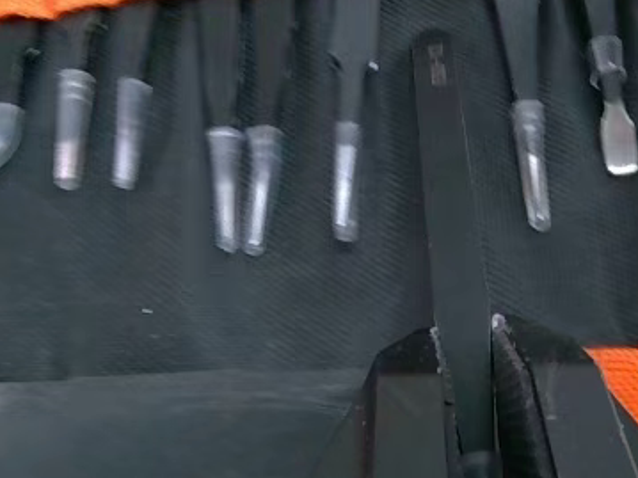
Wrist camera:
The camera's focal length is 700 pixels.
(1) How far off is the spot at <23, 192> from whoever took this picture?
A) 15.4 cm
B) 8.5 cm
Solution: A
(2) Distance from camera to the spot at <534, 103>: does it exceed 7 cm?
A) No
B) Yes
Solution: B
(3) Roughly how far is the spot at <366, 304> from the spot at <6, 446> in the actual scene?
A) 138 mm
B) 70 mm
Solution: B
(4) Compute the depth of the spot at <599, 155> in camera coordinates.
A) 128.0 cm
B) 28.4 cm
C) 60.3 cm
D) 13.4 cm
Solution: D
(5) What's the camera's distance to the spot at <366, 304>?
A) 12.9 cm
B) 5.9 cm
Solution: A
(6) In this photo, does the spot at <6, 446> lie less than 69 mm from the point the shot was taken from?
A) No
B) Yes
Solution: A
